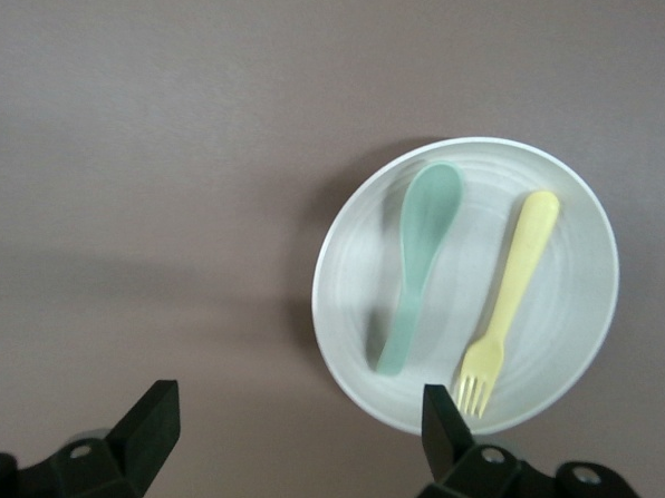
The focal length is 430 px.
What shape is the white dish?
The white dish is round.
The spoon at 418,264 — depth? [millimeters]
~278 millimeters
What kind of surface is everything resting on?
A plain, smooth greyish-brown surface
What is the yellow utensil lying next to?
It is lying next to a light green spoon.
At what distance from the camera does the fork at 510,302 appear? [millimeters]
~294 millimeters
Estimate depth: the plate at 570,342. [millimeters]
~302 millimeters
